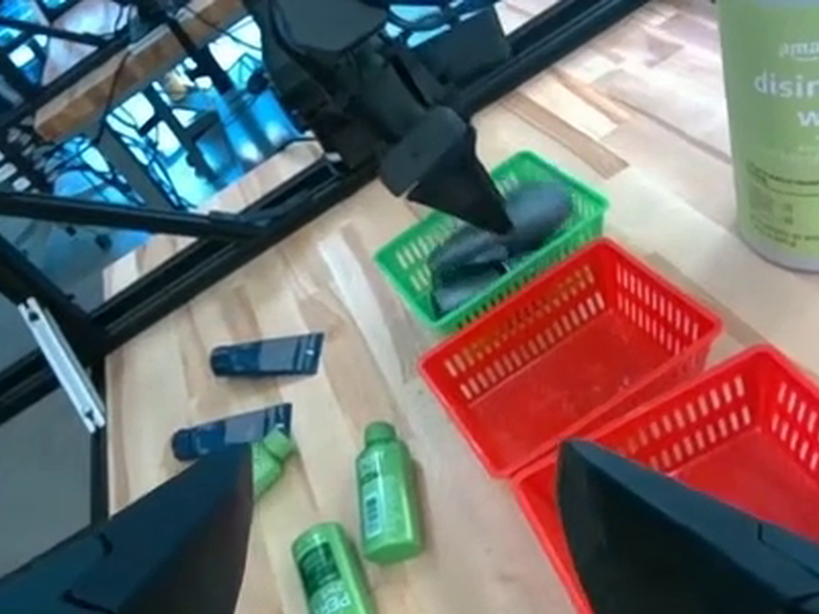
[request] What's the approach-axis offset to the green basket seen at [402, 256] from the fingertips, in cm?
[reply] Roughly 44.3 centimetres
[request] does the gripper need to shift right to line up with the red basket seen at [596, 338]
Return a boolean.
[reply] True
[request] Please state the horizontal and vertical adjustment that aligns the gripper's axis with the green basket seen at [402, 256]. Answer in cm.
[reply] 2.7 centimetres right, 5.2 centimetres down
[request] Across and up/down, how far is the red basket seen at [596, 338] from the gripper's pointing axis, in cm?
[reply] 15.6 centimetres right, 8.8 centimetres down
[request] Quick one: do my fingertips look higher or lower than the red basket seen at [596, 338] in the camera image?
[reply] Lower
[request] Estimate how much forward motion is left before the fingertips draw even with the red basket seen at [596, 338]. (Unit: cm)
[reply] Roughly 34.2 centimetres
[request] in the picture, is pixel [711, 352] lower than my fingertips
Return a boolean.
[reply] False
